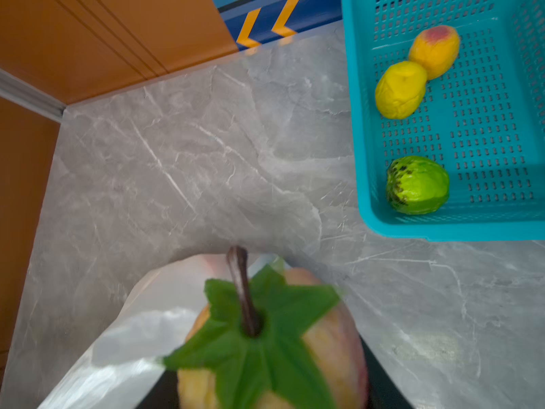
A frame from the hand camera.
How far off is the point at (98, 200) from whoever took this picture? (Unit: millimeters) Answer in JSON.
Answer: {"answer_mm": 559}
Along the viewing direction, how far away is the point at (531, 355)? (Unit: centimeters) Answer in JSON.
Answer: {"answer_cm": 26.5}
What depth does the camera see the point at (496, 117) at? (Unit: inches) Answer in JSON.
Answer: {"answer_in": 12.5}
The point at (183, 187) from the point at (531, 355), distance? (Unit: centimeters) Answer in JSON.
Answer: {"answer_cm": 56.6}
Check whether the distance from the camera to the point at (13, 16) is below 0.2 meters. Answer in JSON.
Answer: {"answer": false}
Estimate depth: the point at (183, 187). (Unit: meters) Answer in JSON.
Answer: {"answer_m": 0.481}
